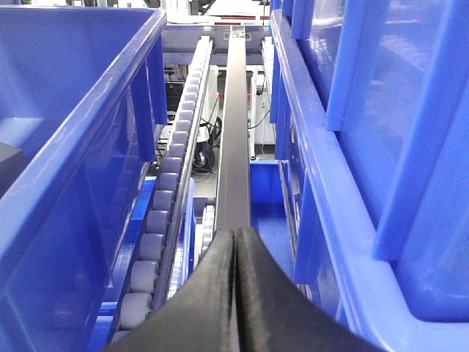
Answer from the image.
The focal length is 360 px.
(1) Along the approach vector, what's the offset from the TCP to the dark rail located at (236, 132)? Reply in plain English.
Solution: 409 mm along the approach axis.
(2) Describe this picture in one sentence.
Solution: Dark gripper fingers point along a long metal bar and a strip of grey rollers that run between large plastic bins, with cables and equipment in the background.
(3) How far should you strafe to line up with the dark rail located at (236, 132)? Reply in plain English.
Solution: For the dark rail located at (236, 132): 6 mm right.
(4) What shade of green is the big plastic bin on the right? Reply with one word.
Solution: Blue
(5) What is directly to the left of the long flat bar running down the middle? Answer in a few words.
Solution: A row of grey rollers
